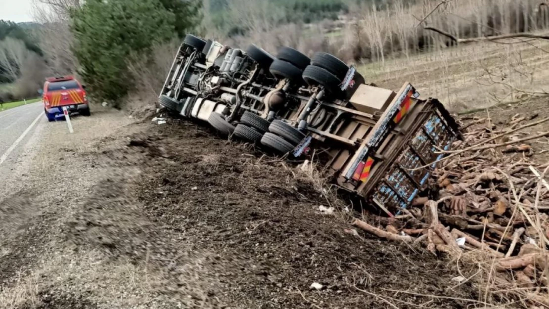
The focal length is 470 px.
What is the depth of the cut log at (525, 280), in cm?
439.8
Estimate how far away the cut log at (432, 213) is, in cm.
613.7
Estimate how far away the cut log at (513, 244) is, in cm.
542.2
